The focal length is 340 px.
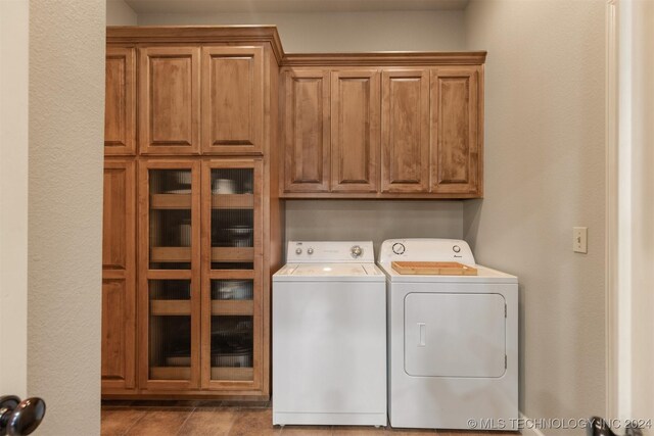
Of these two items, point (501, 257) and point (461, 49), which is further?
point (461, 49)

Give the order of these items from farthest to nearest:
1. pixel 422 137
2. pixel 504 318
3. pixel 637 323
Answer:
pixel 422 137, pixel 504 318, pixel 637 323

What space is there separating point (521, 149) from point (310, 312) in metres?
1.54

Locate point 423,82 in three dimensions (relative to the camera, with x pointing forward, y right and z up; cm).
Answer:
(251, 71, 100)

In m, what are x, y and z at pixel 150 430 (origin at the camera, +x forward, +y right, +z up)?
(2.04, -1.05, -1.27)

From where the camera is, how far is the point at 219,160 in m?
2.23

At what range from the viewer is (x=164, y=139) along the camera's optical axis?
224cm

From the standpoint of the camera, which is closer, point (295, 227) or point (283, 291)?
point (283, 291)

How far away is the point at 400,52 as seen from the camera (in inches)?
98.0

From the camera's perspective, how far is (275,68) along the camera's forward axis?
2.39 metres

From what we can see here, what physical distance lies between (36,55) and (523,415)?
2531mm

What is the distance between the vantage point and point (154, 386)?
87.3 inches

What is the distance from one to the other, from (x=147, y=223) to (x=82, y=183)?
64.5 inches

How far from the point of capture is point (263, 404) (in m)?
2.28

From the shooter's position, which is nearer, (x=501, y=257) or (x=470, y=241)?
(x=501, y=257)

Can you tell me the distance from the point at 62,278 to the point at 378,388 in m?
1.78

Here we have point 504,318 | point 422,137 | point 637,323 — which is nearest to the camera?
point 637,323

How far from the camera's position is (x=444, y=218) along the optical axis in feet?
9.37

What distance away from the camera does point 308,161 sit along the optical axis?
8.33 feet

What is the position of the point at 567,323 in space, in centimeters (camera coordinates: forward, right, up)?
(154, 108, -47)

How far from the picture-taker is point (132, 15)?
9.43ft

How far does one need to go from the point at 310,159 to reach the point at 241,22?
1.43 meters

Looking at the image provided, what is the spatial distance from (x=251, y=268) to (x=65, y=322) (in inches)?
60.4
